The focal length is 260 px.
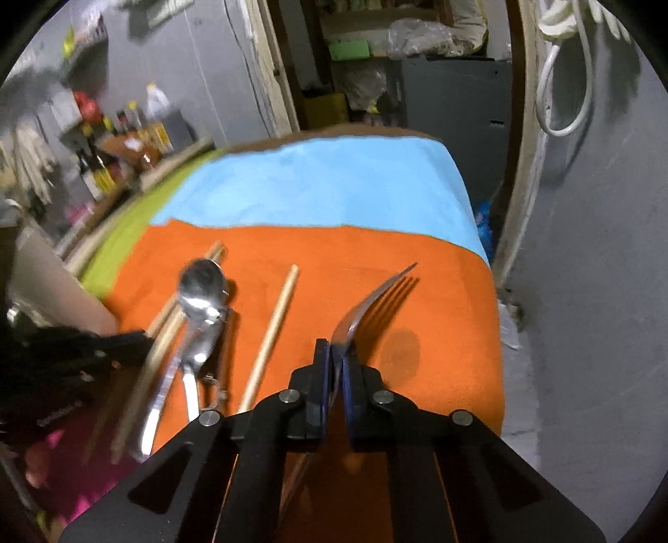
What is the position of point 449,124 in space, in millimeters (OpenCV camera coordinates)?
(456, -598, 789)

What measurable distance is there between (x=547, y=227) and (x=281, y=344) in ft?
2.837

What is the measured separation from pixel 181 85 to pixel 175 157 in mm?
233

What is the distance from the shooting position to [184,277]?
16.2cm

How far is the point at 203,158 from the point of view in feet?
1.332

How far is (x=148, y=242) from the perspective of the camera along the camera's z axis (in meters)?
0.236

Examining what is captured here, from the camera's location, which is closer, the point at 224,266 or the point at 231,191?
the point at 224,266

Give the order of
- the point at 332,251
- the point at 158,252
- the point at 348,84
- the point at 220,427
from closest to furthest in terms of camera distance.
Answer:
1. the point at 220,427
2. the point at 332,251
3. the point at 158,252
4. the point at 348,84

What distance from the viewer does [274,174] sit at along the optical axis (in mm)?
266

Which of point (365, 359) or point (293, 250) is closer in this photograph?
point (365, 359)

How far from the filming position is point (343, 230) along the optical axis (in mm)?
184

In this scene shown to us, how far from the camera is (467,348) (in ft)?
0.380

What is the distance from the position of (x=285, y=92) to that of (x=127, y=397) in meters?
0.723

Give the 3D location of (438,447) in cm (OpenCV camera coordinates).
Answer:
(3.3, 5.2, 6.2)

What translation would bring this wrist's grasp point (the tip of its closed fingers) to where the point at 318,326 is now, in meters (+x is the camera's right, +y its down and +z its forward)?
(-0.008, -0.010, 0.013)

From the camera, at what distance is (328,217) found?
197 mm

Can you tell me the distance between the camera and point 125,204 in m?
0.410

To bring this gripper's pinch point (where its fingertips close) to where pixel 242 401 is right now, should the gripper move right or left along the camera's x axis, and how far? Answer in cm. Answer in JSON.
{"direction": "left", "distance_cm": 4.7}

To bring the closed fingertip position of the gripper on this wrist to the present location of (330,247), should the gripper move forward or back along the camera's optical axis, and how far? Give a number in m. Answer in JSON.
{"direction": "forward", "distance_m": 0.047}

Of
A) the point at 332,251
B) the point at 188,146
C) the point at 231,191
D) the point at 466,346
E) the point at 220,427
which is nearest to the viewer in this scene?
the point at 220,427

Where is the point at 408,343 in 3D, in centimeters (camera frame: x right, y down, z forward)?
(3.9, 3.3, 12.5)

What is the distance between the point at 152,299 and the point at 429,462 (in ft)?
0.750

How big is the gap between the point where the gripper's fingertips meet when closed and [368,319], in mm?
25

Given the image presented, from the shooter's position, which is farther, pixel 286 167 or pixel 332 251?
pixel 286 167

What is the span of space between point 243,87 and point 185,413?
0.721 m

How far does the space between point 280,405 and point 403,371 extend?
0.067m

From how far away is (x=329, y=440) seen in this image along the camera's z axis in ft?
0.330
